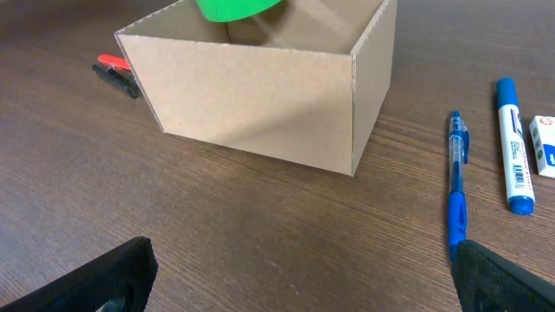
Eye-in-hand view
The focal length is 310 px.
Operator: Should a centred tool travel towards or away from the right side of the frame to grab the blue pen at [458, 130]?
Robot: towards
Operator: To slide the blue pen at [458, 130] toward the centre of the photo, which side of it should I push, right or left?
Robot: right
